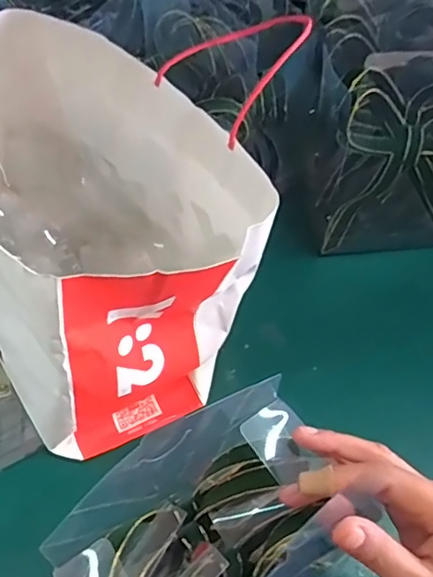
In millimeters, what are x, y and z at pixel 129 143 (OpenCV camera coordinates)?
(-91, -148, 595)

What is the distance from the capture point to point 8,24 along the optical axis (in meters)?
0.543

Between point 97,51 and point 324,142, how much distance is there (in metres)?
0.300

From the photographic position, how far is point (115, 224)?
607mm

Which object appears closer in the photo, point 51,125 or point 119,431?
point 119,431

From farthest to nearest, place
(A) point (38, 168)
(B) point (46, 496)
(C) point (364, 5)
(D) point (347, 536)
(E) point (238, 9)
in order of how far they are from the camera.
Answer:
(E) point (238, 9)
(C) point (364, 5)
(A) point (38, 168)
(B) point (46, 496)
(D) point (347, 536)

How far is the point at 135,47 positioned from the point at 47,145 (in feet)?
0.529

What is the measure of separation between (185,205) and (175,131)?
79mm

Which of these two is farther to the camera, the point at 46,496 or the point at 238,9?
the point at 238,9

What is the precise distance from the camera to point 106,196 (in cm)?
63.0

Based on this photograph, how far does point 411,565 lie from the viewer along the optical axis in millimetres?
294

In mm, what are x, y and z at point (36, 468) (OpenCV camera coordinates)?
(-168, 168, 506)

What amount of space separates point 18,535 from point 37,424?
3.90 inches

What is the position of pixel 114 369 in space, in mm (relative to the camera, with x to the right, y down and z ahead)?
(-84, 66, 451)

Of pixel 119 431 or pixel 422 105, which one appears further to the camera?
pixel 422 105

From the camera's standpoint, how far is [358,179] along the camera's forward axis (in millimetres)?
675

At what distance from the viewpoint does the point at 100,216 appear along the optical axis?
23.70 inches

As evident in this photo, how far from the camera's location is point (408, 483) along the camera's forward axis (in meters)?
0.303

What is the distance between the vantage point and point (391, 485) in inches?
11.89

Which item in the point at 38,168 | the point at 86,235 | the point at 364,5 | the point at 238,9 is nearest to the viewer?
the point at 86,235

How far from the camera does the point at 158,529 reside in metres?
0.353

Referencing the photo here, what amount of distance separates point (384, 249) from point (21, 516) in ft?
1.652

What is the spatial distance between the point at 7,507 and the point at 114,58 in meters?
0.414
